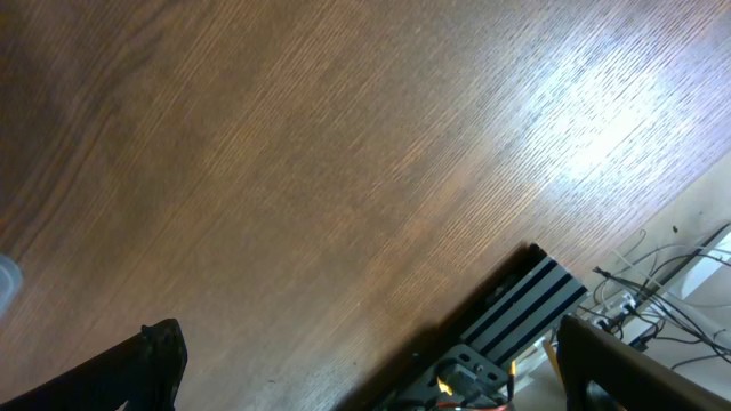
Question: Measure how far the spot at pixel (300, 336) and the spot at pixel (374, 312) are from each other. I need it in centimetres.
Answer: 7.1 centimetres

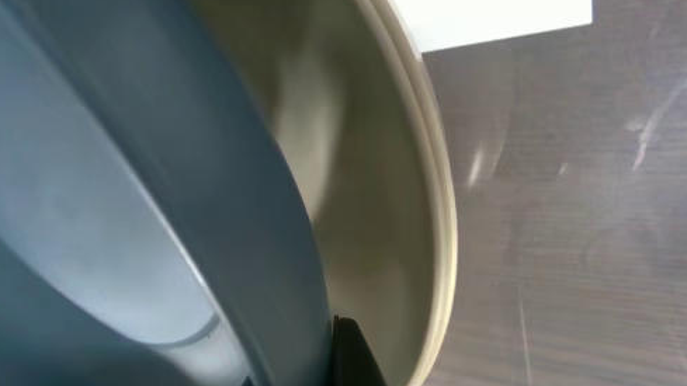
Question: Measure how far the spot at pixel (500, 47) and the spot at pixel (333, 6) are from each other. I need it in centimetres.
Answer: 4.8 centimetres

